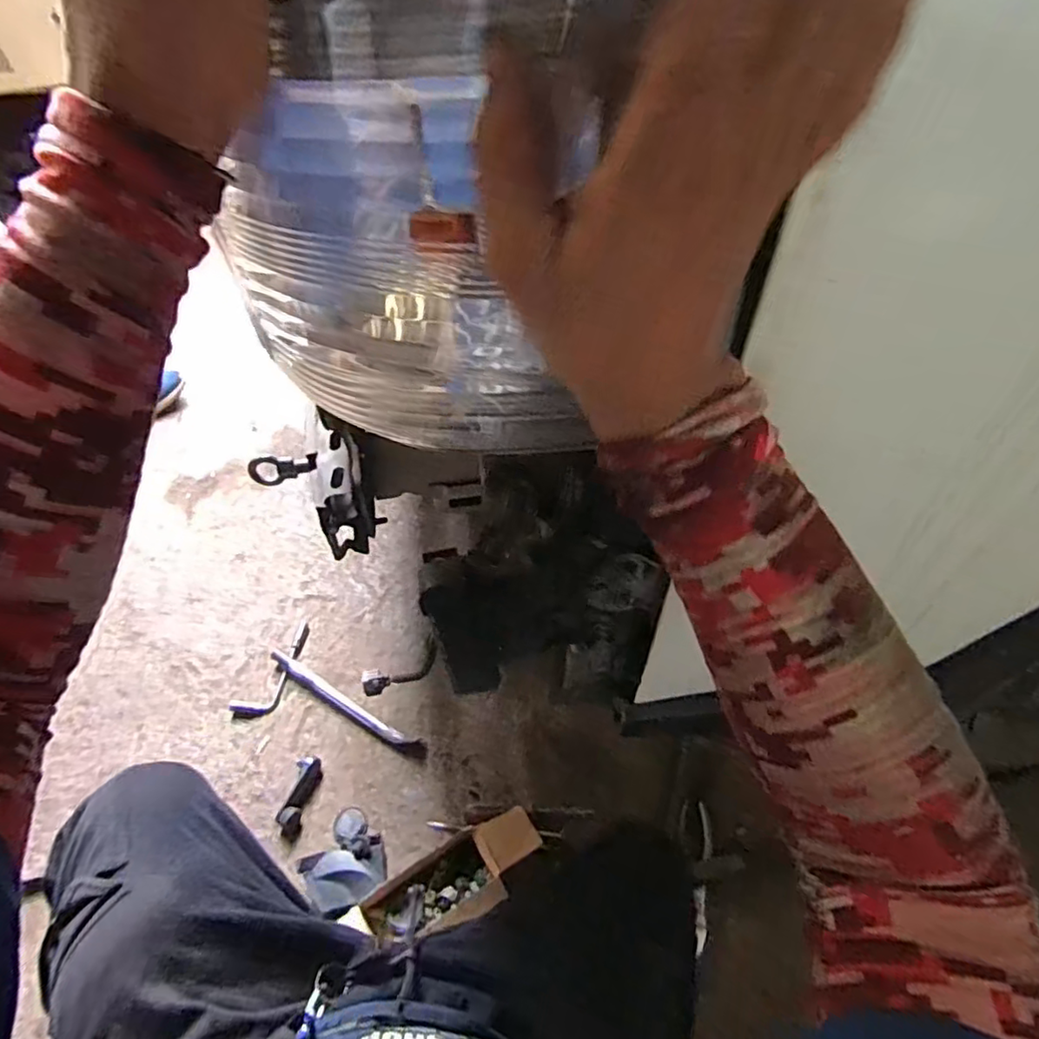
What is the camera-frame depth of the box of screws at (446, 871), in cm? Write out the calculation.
Edges: (361, 932), (530, 817)
True size across the line of sight ≈ 28.3 cm
Apparent size = sqrt((530 - 361)^2 + (932 - 817)^2) = 204 px
Focal length ≈ 620 px
Distance = focal length * true size / apparent size = 620 * 28.3 / 204 = 86.0 cm
